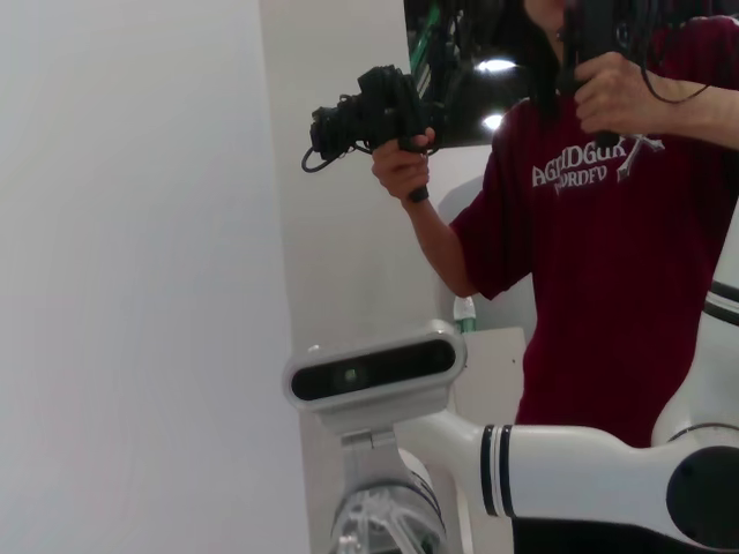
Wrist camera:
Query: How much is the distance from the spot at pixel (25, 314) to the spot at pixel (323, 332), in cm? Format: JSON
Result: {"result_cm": 102.9}
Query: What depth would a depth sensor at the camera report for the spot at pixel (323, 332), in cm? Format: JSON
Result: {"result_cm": 170.5}
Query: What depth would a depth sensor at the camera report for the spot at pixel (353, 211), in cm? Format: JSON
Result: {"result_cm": 175.3}
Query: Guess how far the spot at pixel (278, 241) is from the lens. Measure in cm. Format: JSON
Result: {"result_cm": 76.0}
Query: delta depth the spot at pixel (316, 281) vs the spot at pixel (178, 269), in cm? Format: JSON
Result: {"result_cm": 97.5}
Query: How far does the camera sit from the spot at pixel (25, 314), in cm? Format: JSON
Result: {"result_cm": 71.0}
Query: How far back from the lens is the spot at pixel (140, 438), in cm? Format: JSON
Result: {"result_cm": 72.7}
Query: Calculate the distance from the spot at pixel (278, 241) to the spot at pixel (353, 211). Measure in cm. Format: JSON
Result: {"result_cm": 100.3}
